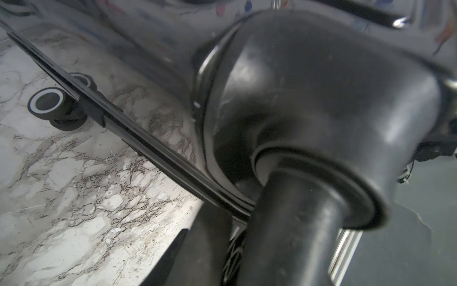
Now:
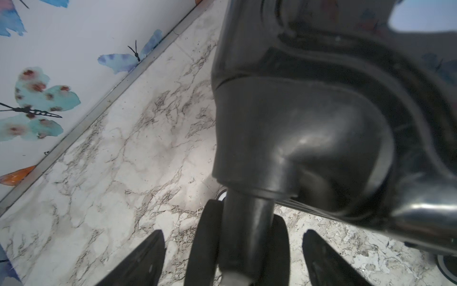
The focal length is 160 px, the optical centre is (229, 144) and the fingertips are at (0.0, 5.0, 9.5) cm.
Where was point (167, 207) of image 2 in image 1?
[71, 154]
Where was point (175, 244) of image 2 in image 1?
[74, 190]
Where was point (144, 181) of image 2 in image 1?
[44, 127]
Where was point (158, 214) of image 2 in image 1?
[57, 161]
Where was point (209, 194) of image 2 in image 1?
[121, 144]
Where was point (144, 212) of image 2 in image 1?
[38, 158]
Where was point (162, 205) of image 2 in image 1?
[64, 152]
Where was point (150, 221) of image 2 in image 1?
[45, 167]
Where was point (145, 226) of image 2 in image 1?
[37, 173]
